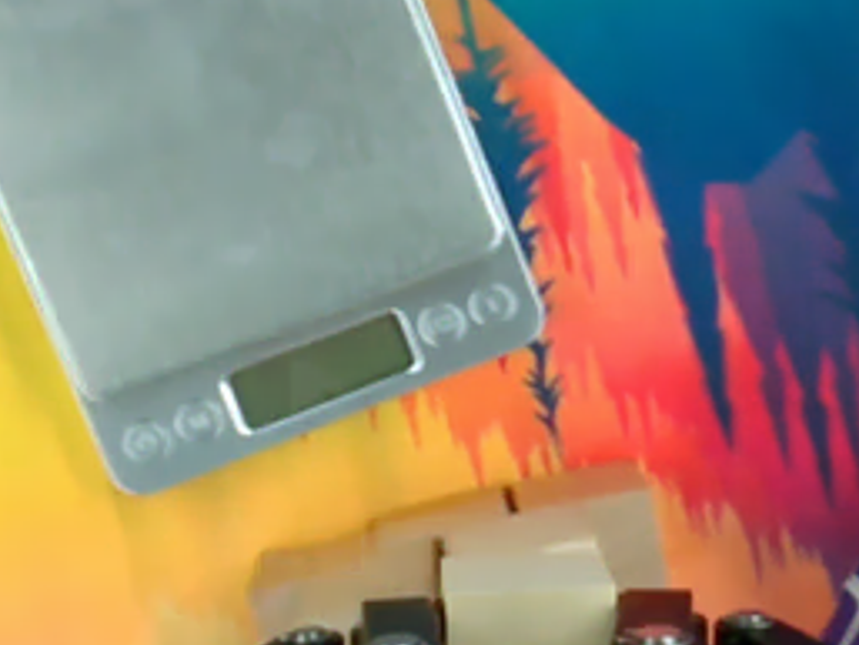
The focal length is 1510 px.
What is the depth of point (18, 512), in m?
0.355
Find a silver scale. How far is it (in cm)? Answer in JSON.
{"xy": [195, 75], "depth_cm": 33.7}
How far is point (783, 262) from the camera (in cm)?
36.6
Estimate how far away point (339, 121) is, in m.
0.340
